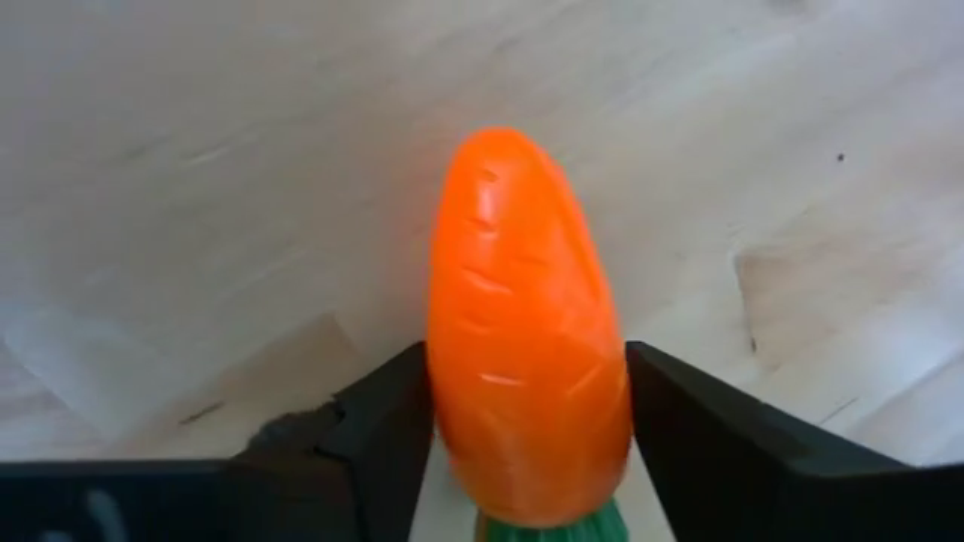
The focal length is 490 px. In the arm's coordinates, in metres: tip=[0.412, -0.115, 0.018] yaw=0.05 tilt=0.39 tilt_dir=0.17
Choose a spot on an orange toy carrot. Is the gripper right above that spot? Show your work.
Orange toy carrot: pixel (521, 347)
Spot straight below the gripper: (531, 361)
Offset right in the image ≈ -0.012 m
Offset up in the image ≈ 0.015 m
Image right, in the arm's axes = (cos(yaw), sin(yaw)) = (cos(0.05), sin(0.05)) = (0.999, 0.050)
Image up, in the arm's axes = (-sin(yaw), cos(yaw)) = (-0.050, 0.999)
Move = offset right × image right + offset up × image up = -0.012 × (0.999, 0.050) + 0.015 × (-0.050, 0.999) = (-0.013, 0.014) m
Target = tip + move = (0.412, -0.115) + (-0.013, 0.014) = (0.399, -0.101) m
Length of the move = √((-0.013)² + 0.014²) = 0.019 m
Lined up (within 0.02 m)? 0.019 < 0.02, so yes
